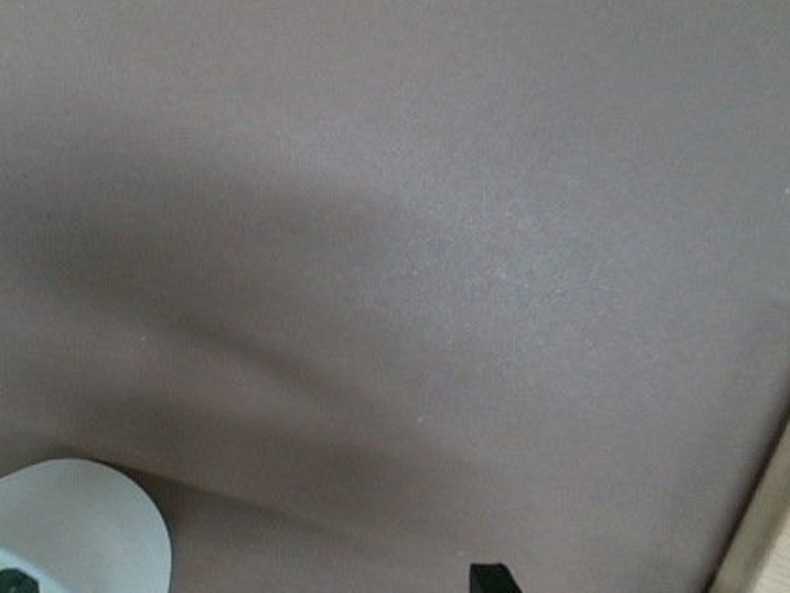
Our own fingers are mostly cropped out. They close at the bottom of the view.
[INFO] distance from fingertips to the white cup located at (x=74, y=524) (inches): 1.6
